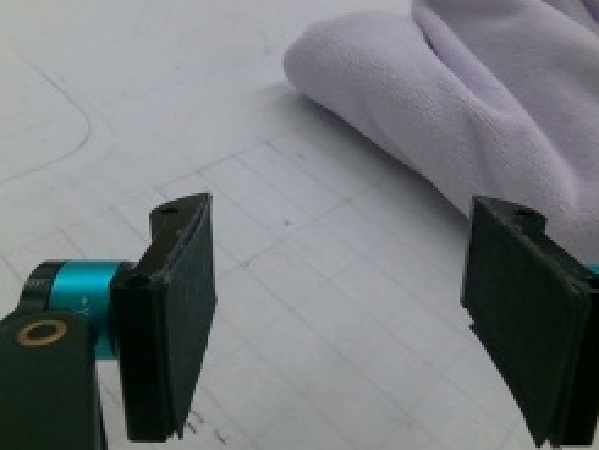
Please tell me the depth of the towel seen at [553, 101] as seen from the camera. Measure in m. 0.205
